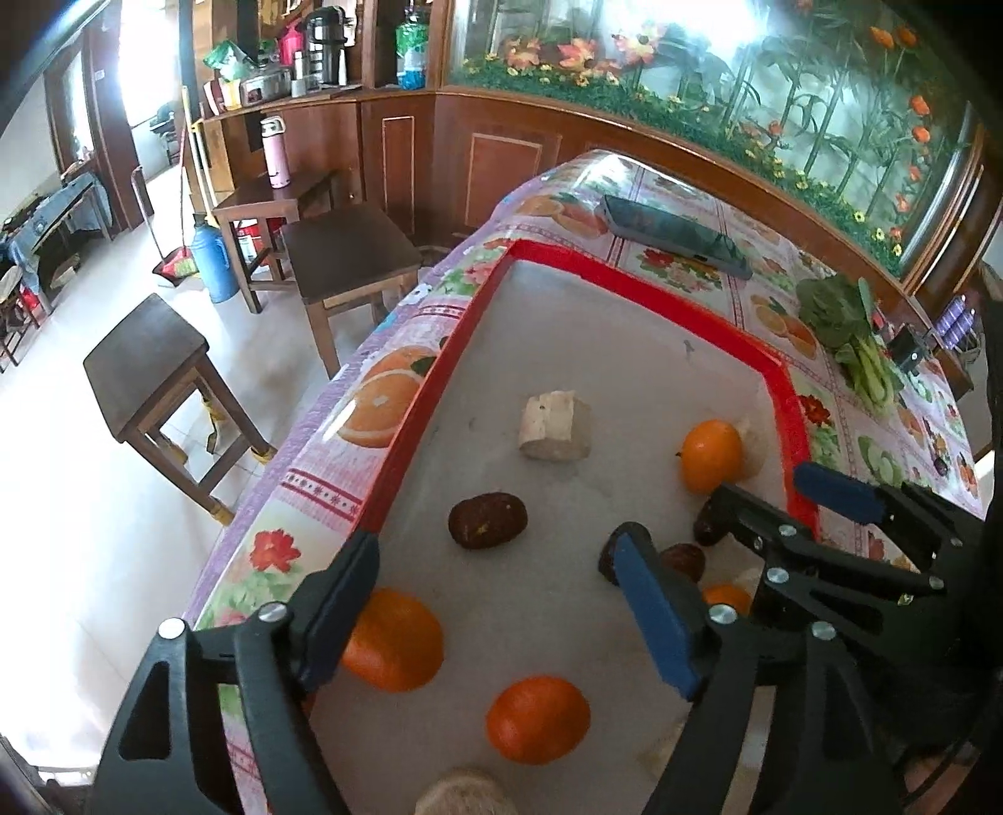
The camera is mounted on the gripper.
Input: How wide does the white cube located at x=555, y=431 measure? No need to be exact.
Output: About 1 inch across.
Input: Estimate the camera's range to the white cube located at x=555, y=431. No need to be exact.
Output: About 6 inches.
Input: Tell me the distance from the viewpoint to the phone located at x=635, y=222. No need to be exact.
Output: Estimated at 12 inches.
